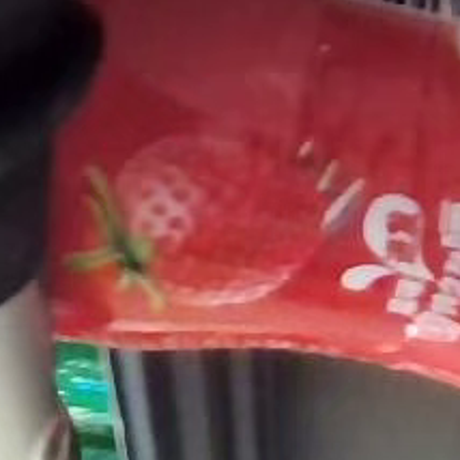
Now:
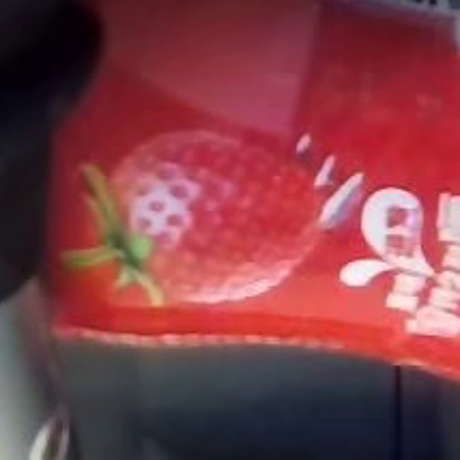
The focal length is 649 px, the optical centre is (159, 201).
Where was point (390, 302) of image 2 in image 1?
moved
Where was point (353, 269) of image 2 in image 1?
moved
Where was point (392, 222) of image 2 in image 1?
moved
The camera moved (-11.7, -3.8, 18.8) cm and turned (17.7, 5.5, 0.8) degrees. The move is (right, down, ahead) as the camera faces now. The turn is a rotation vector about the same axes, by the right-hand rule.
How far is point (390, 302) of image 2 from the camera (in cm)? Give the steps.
Same point in image 1: it moved, so can't triangulate
Depth ~ 7.9 cm
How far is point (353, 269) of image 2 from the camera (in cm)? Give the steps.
Same point in image 1: it moved, so can't triangulate
Depth ~ 7.8 cm
